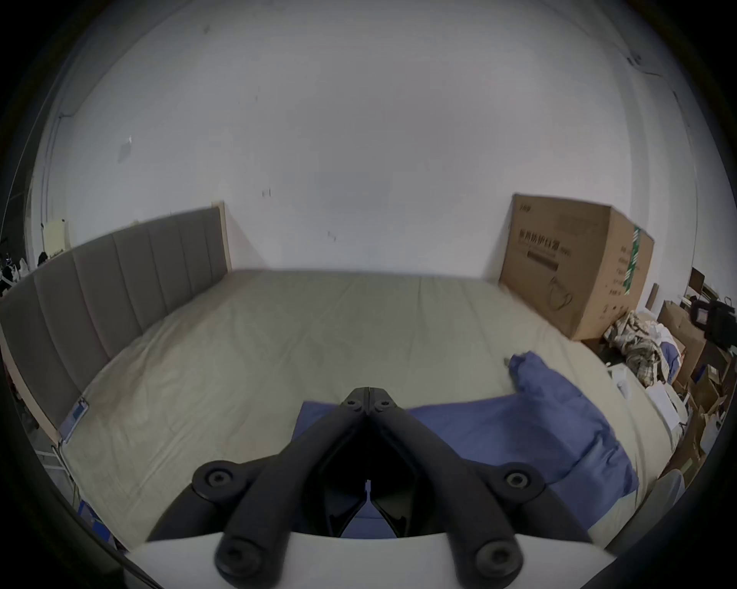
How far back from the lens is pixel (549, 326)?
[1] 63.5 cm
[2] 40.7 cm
1
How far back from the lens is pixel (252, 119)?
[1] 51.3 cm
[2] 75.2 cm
2
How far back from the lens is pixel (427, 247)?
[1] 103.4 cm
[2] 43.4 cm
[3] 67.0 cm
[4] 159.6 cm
1
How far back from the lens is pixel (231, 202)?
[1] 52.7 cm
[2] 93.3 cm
2
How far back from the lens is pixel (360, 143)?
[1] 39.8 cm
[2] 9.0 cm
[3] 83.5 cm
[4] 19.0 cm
3
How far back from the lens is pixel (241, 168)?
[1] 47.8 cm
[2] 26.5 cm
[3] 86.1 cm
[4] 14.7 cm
3
